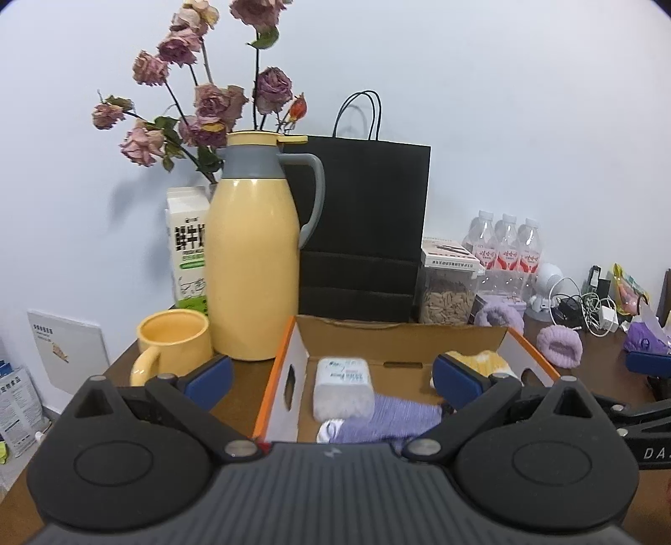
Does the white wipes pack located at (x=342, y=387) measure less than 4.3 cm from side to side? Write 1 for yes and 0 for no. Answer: 0
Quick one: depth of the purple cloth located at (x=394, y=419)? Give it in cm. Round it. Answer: 32 cm.
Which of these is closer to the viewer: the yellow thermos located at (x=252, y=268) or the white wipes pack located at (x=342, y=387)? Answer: The white wipes pack is the nearer one.
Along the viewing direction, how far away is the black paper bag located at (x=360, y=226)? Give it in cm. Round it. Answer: Close to 52 cm.
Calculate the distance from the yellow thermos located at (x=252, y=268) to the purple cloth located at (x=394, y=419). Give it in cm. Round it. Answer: Looks like 25 cm.
